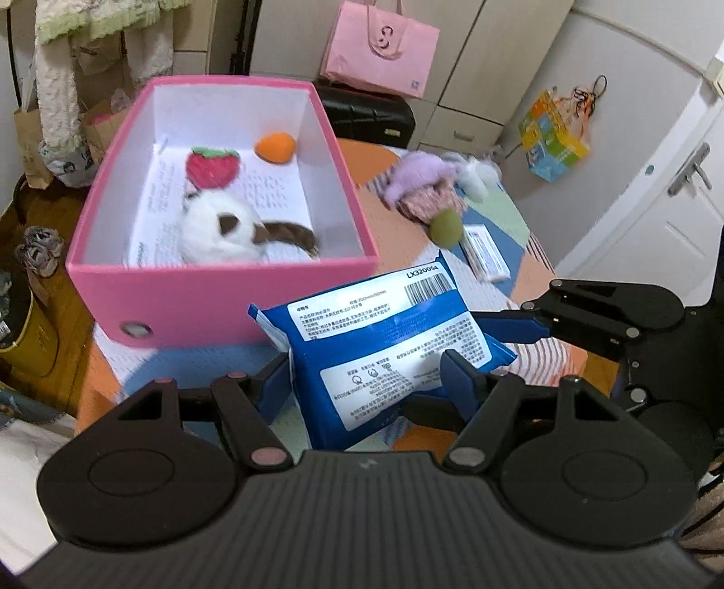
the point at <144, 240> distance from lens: 11.2 in.
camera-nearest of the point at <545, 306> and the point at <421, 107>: The point at <545, 306>.
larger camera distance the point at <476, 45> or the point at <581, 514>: The point at <476, 45>.
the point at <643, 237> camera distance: 32.7 in.
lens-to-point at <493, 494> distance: 1.9 in.
